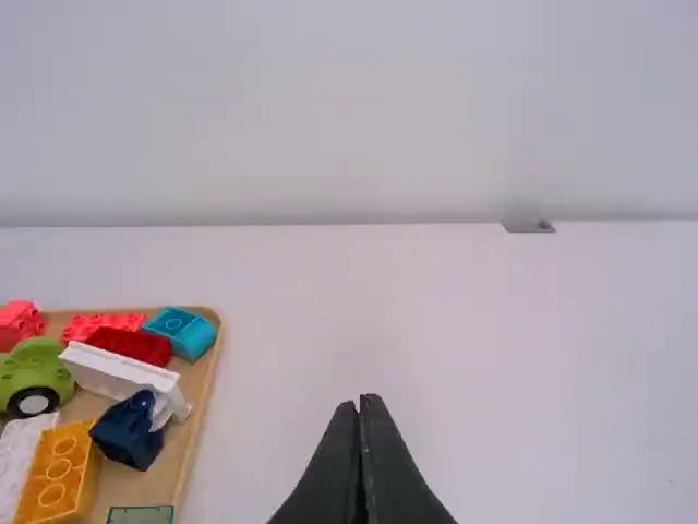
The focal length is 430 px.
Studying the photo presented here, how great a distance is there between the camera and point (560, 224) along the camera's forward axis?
1.889 ft

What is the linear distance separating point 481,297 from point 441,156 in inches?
8.25

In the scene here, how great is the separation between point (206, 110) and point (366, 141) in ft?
0.651

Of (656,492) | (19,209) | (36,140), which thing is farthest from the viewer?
(19,209)

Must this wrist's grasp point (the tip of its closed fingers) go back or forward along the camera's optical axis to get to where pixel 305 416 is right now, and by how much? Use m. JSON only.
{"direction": "forward", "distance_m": 0.222}

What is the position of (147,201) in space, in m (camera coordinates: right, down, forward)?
(-0.284, -0.087, 0.572)

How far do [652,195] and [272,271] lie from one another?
53.4cm

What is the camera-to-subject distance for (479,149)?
54.9 cm

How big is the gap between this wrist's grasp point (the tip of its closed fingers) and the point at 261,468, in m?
0.222

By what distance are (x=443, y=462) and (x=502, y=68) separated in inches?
17.09

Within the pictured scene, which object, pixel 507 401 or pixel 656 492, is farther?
pixel 507 401

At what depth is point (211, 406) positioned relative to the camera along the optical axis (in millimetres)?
323

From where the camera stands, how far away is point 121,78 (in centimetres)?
48.8

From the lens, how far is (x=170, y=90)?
497 millimetres

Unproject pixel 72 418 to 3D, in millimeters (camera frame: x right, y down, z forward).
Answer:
(-208, 111, 306)

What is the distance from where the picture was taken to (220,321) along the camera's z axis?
0.395 m

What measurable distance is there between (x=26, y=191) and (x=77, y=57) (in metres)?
0.202

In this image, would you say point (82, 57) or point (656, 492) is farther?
point (82, 57)

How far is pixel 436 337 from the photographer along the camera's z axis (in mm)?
388

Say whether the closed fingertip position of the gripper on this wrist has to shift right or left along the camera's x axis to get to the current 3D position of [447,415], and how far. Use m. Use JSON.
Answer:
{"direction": "right", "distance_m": 0.066}

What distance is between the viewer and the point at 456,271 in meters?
0.480

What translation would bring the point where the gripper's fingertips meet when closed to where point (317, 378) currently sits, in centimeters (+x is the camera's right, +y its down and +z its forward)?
(-3.3, 5.7, 25.3)

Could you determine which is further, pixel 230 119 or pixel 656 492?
pixel 230 119

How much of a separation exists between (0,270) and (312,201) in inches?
14.46

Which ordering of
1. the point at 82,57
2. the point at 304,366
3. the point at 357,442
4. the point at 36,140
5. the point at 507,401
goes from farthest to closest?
the point at 36,140 > the point at 82,57 > the point at 304,366 > the point at 507,401 > the point at 357,442

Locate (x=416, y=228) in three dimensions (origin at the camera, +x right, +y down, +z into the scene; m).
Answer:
(0.076, -0.049, 0.560)

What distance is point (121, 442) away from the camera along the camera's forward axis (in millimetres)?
259
